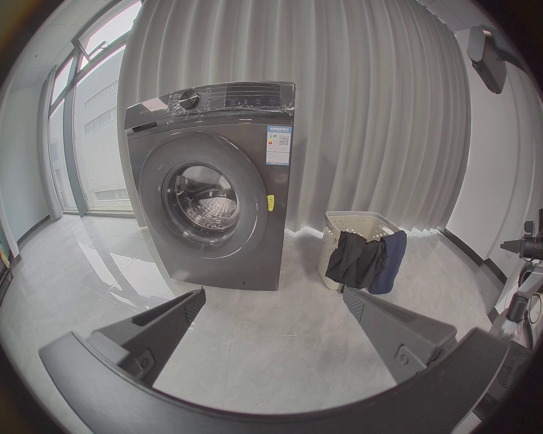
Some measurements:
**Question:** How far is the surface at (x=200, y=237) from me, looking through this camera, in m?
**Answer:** 0.55 m

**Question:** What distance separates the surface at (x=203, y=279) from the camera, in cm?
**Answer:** 66 cm

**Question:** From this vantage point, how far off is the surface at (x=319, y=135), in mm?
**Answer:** 898 mm

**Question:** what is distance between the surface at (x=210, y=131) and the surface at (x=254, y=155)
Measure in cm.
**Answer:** 15 cm

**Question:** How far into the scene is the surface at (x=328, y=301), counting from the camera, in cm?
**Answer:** 65 cm

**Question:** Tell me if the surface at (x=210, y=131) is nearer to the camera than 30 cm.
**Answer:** no

